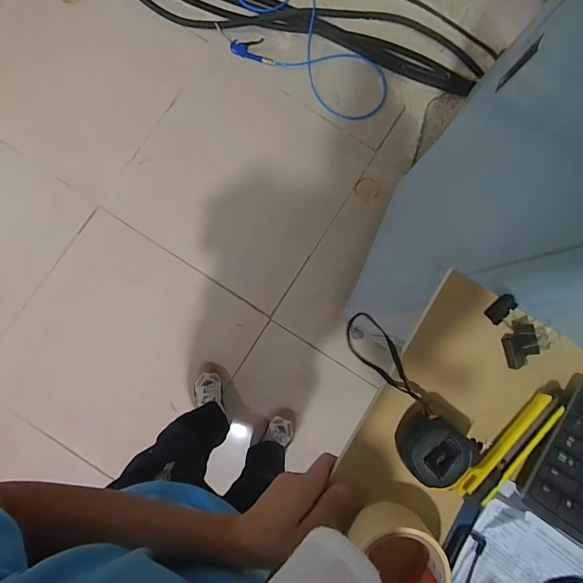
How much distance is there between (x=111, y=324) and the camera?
57.36 inches

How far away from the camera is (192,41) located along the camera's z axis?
60.69 inches

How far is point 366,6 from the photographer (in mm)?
1555

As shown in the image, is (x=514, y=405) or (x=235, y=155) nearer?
(x=514, y=405)

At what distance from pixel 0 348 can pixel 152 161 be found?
2.987 feet

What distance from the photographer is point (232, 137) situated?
1.539 meters

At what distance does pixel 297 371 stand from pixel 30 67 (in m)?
1.558

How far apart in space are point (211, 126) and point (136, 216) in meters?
0.477

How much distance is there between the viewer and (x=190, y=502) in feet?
2.048

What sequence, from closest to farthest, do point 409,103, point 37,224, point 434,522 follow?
1. point 434,522
2. point 37,224
3. point 409,103

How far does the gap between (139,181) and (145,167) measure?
2.57 inches

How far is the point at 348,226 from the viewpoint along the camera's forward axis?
1501 millimetres

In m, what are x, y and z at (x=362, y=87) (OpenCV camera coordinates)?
(0.289, -0.835, 1.543)

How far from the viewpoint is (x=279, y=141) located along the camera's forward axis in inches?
59.93

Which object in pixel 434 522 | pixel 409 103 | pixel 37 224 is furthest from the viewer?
pixel 409 103

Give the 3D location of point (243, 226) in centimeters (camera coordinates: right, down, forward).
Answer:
(-19.1, -25.7, 149.4)

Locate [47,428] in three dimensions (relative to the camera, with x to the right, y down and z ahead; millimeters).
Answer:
(-899, 502, 1386)

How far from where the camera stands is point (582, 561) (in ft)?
1.293

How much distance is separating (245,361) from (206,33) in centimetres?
133.2

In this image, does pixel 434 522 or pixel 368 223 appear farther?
pixel 368 223

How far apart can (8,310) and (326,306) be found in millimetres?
1206

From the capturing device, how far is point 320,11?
153.8cm
